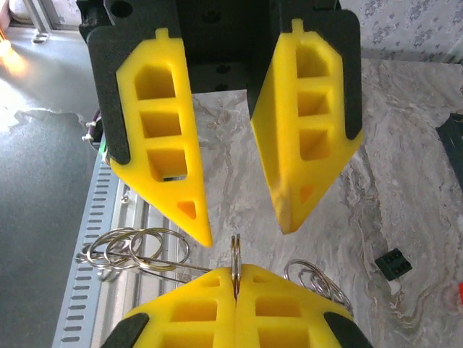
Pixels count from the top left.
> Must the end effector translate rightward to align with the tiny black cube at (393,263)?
yes
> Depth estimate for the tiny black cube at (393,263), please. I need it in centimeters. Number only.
38.0
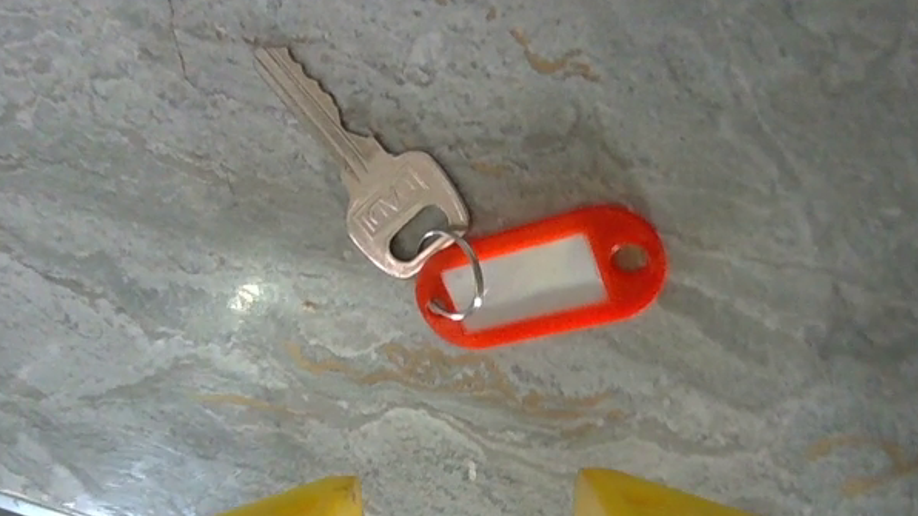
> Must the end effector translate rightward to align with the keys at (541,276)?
yes
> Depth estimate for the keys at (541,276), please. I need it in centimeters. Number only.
11.3
